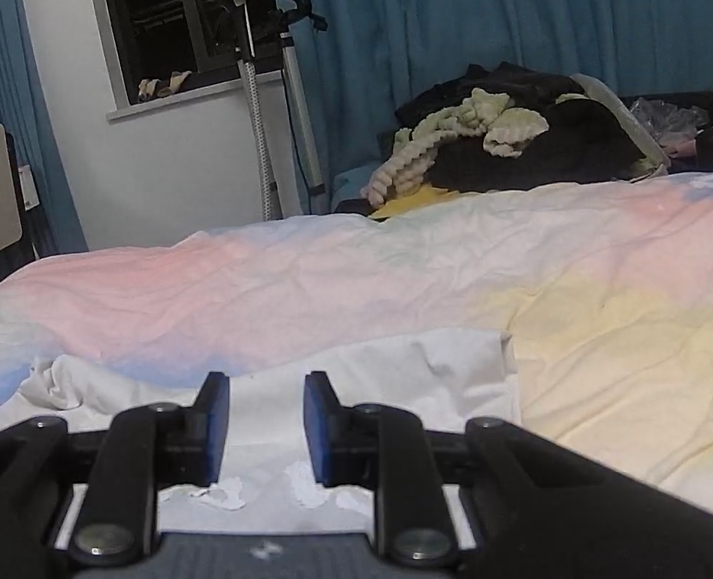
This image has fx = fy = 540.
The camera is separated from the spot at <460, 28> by 152.1 cm.
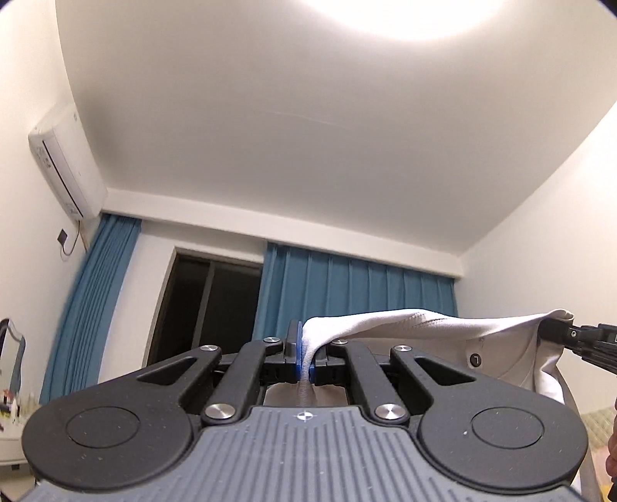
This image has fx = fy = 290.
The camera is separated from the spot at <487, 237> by 203.0 cm.
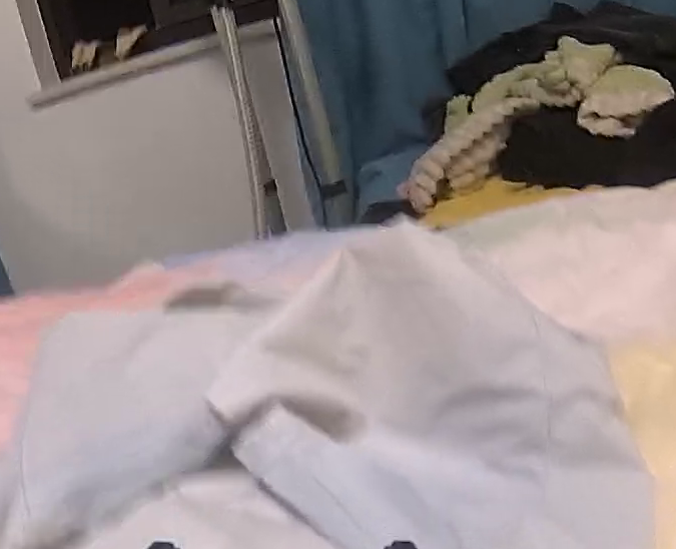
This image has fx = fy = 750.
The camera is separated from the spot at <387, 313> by 36.1 cm.
